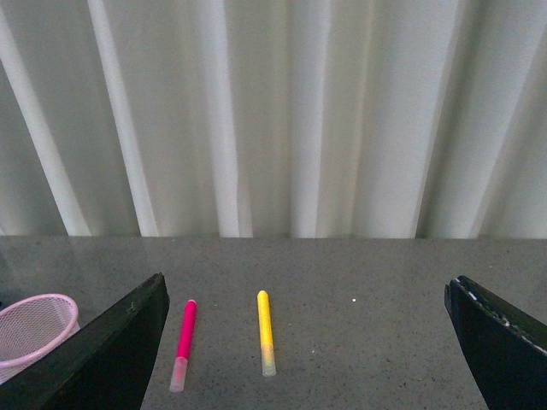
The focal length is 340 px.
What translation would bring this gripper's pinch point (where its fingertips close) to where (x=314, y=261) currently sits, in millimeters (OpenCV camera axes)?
(62, 68, 486)

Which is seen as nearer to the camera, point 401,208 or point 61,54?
point 61,54

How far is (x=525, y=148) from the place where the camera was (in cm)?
58.8

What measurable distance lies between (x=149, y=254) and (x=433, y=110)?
0.532 m

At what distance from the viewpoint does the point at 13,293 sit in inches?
20.79

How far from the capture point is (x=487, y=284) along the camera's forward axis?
0.530m

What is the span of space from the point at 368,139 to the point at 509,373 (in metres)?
0.541

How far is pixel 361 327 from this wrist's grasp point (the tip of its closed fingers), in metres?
0.396

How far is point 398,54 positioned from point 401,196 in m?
0.239

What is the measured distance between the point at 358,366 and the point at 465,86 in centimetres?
45.5

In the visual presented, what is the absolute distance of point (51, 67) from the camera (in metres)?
0.518

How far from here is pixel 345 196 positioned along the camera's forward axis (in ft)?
2.089

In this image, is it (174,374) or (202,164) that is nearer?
(174,374)

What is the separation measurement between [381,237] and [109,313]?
25.08 inches

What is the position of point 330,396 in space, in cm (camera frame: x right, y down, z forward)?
(6.2, 20.6, 37.1)

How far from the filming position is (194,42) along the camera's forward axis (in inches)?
19.95

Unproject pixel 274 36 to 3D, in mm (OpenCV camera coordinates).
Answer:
(1, -257, 503)

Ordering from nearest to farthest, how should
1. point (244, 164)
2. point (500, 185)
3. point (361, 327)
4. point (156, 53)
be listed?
1. point (361, 327)
2. point (156, 53)
3. point (244, 164)
4. point (500, 185)

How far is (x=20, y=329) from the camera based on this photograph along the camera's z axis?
0.382m

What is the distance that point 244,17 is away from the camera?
1.561 ft

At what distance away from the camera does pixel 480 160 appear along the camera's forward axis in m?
0.570

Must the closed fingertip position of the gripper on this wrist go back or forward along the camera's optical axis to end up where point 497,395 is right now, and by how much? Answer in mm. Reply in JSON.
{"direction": "back", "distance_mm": 21}

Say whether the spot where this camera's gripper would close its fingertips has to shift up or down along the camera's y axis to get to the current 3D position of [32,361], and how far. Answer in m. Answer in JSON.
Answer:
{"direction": "down", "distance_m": 0.121}

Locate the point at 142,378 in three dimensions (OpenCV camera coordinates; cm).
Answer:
(-3.4, 4.4, 8.7)

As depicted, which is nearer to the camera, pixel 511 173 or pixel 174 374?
pixel 174 374

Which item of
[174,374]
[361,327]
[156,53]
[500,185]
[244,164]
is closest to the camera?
[174,374]

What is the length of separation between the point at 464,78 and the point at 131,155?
1.816 ft
